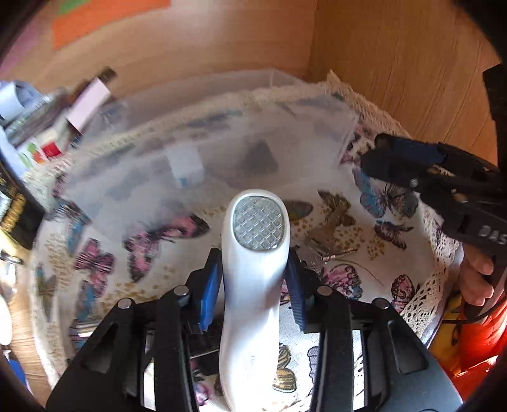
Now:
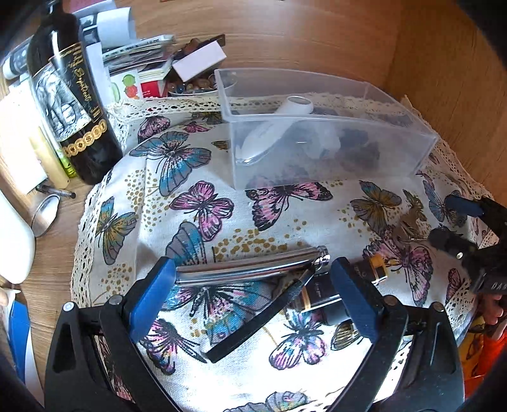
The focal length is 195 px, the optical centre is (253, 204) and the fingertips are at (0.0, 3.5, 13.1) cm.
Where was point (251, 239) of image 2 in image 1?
[127, 292]
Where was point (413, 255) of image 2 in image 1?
[329, 279]
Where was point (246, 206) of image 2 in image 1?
[123, 259]
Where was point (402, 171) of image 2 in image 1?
[320, 166]
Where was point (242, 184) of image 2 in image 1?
[118, 236]
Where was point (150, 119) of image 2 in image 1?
[58, 177]
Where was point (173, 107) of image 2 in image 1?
[73, 161]
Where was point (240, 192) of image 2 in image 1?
[118, 245]
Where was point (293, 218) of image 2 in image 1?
[163, 265]
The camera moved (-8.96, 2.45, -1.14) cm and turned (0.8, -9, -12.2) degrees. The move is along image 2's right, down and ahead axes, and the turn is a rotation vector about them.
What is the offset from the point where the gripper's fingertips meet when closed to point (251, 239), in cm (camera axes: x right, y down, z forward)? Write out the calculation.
Same point in image 1: (127, 292)
Lens distortion: too large to triangulate
Depth by eye ≈ 14.3 cm
Right of the camera = (x − centre x) × depth ÷ focal length = (251 − 253) × 14.3 ÷ 195 = -0.1 cm
Down from the camera = (y − centre y) × depth ÷ focal length = (239 − 204) × 14.3 ÷ 195 = 2.6 cm
Offset = (right, down, depth) − fingertips = (-0.1, 2.6, 14.3) − (0.0, 3.5, 13.1) = (-0.1, -0.9, 1.2) cm
Would the fingertips close on that exact spot? maybe
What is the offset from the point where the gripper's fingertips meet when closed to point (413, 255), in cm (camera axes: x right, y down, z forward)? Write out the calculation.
Same point in image 1: (329, 279)
Lens distortion: too large to triangulate
Depth by eye ≈ 13.6 cm
Right of the camera ≈ 15.4 cm
Down from the camera ≈ 4.9 cm
Offset = (right, down, depth) − fingertips = (15.4, 4.9, 13.6) − (0.0, 3.5, 13.1) = (15.4, 1.4, 0.5) cm
Would the fingertips close on that exact spot? no
